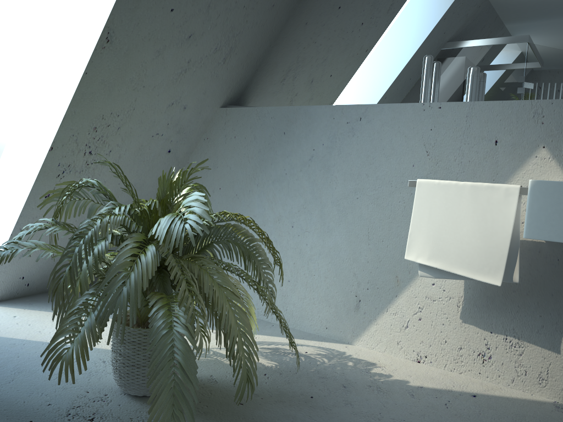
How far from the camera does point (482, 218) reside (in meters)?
1.95

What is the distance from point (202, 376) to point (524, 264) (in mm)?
1429

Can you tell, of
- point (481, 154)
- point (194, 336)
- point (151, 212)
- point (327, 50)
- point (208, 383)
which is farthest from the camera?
point (327, 50)

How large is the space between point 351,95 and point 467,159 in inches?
29.1

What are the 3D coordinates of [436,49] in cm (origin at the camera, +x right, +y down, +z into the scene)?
(74, -78, 234)

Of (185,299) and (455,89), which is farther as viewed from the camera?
(455,89)

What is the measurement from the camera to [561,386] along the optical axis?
1.99 metres

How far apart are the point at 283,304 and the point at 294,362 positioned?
54 centimetres

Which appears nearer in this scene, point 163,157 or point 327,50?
point 327,50

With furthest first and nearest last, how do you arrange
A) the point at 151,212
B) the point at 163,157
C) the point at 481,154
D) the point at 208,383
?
the point at 163,157 → the point at 481,154 → the point at 208,383 → the point at 151,212

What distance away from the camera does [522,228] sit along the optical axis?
2.05m

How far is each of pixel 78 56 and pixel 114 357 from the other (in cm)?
133

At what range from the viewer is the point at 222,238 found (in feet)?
6.30

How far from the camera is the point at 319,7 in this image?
2690 millimetres

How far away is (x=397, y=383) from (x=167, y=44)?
6.20 feet

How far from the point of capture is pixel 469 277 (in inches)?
79.3

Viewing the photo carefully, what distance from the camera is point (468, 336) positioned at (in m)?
2.19

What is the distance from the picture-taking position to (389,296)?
239cm

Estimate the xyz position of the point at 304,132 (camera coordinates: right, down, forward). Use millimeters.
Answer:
(123, -426, 2633)

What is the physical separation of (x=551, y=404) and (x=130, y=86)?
234 cm

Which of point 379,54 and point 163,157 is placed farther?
point 163,157

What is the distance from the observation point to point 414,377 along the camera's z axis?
2.15 meters

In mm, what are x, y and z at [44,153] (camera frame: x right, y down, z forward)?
(-1154, -279, 2371)
